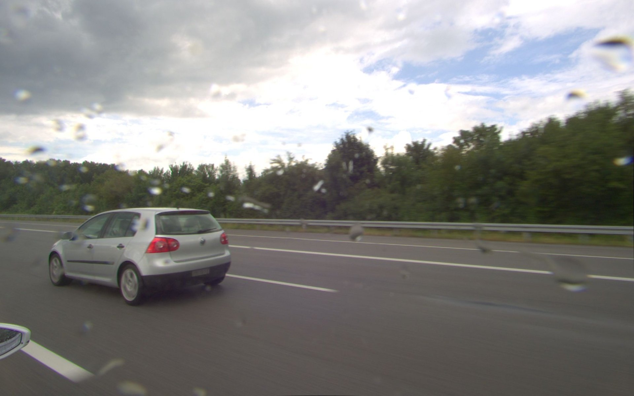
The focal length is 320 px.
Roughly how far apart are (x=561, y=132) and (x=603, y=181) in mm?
3643

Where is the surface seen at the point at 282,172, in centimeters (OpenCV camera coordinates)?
(-369, -325, 3465)

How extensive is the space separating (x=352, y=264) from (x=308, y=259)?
150 centimetres

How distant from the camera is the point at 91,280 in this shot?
5.55 m

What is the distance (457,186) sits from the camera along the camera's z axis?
24.8 metres

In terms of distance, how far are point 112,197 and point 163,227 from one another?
5291 centimetres

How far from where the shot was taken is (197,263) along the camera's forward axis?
431 centimetres

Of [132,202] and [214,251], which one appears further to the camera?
[132,202]

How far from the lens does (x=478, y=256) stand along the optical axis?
32.7 ft

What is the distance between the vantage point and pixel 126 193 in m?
49.0

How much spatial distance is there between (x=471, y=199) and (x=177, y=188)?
40415mm

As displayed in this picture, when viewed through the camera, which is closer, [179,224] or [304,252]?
[179,224]

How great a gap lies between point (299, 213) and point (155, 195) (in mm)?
27785

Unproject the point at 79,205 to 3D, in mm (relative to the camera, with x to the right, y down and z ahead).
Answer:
(-42925, 231, 58570)

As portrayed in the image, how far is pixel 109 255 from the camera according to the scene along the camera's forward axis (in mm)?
5279

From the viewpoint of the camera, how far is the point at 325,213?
104ft

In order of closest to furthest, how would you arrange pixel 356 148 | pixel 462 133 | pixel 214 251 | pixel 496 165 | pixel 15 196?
pixel 214 251, pixel 496 165, pixel 462 133, pixel 356 148, pixel 15 196

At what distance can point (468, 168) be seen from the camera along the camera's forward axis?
1056 inches

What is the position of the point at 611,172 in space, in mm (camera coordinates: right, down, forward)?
(16710, -1756, 18426)

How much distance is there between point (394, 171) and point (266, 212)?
1350cm

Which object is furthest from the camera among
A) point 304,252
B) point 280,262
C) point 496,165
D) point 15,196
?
point 15,196

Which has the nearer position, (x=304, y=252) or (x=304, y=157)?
(x=304, y=252)

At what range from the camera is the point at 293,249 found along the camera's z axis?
1137cm
